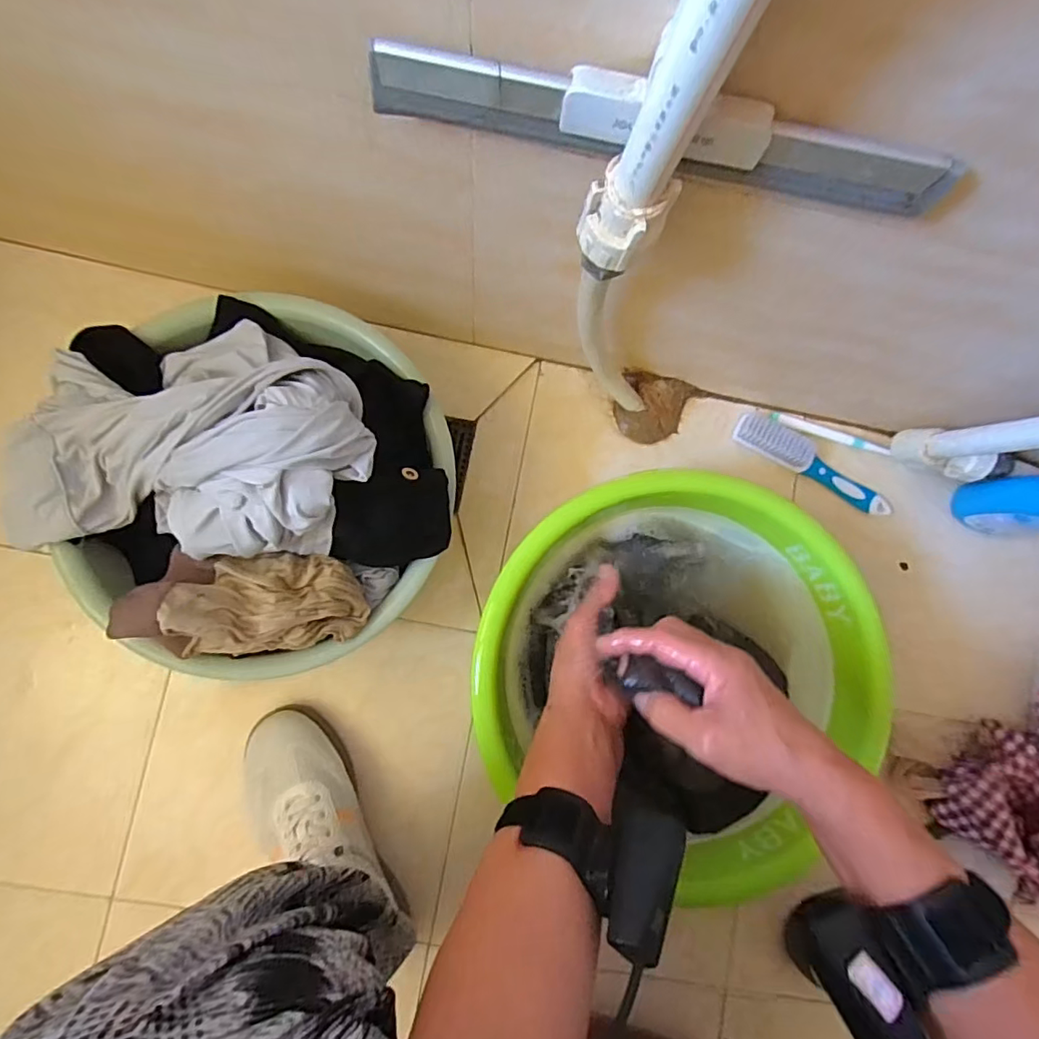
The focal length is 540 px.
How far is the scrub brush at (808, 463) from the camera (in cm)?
58.4
